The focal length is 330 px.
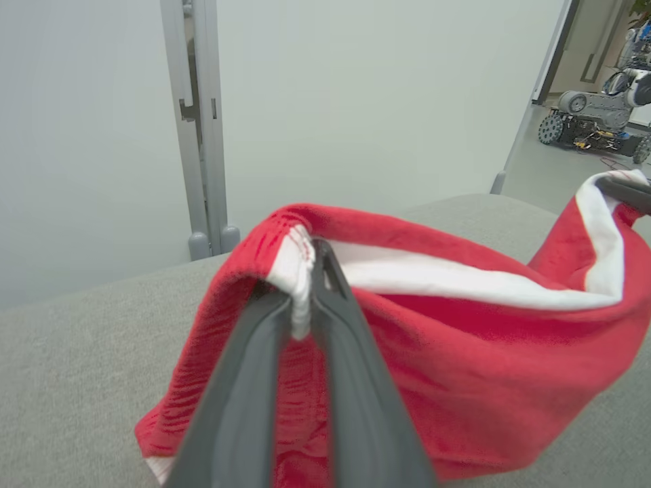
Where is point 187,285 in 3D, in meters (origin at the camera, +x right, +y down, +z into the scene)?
(-0.150, 0.045, 0.347)

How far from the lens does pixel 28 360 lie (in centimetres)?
24.1

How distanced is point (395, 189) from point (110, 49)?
0.704 meters

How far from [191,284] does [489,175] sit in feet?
3.500

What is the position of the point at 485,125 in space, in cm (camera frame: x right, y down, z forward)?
(45.3, -34.1, 98.0)

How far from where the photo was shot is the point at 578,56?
4.004 metres

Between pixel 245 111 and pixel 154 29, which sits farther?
pixel 245 111

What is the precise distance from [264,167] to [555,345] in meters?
0.589

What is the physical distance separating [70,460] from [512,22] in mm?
1123

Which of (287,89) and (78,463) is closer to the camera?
(78,463)

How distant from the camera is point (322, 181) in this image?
2.514ft

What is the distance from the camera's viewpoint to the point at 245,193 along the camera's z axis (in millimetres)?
671

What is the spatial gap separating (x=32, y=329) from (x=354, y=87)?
2.183 feet

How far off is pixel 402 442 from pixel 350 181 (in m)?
0.782

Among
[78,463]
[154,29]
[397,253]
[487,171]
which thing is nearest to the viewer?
[397,253]

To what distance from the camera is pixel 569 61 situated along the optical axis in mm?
4013

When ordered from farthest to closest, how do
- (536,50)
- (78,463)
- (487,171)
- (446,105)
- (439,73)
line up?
(487,171) > (536,50) > (446,105) > (439,73) > (78,463)

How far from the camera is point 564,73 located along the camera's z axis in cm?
407.9

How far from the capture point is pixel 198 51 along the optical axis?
1.629 feet

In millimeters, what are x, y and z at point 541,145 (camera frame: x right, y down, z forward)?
(1546, -713, 2503)

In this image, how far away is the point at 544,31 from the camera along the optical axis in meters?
0.910

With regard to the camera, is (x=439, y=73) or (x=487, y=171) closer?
(x=439, y=73)

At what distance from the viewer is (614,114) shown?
2.397 m
